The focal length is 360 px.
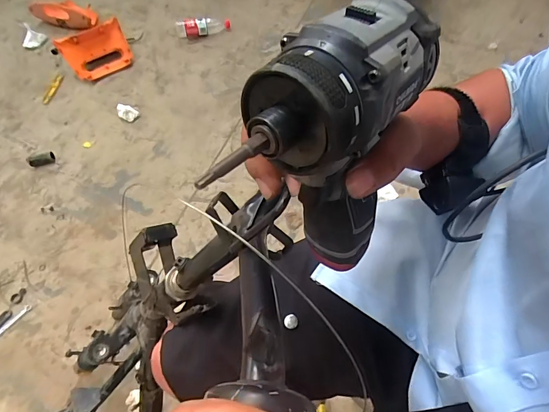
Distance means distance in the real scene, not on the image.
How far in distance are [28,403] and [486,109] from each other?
1125 millimetres

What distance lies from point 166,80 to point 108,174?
1.372 ft

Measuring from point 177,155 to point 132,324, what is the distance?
70.3cm

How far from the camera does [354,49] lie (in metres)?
0.134

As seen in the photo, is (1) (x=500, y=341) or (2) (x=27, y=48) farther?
(2) (x=27, y=48)

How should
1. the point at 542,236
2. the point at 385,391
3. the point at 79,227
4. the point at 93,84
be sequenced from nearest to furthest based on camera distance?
the point at 542,236 < the point at 385,391 < the point at 79,227 < the point at 93,84

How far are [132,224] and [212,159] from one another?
0.328 m

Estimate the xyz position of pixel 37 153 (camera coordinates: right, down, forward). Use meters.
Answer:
(-0.785, -0.177, 1.221)

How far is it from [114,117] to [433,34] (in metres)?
1.308

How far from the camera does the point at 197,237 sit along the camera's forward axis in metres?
1.069

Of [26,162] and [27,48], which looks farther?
[27,48]

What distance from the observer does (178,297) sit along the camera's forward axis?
17.80 inches

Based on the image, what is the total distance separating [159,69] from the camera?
1.401 m

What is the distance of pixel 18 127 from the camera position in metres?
1.283

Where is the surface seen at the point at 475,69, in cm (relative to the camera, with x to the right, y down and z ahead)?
(80.4, -54.6, 137.2)

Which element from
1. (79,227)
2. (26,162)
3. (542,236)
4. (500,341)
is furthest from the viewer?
(26,162)

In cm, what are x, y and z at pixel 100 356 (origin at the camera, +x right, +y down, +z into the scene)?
(-29.1, 25.1, 62.9)

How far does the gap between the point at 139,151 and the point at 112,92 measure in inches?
10.52

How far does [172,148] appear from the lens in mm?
1216

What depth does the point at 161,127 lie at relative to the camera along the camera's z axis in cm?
125.0

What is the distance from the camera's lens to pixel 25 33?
1.424 metres

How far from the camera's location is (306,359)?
406 mm
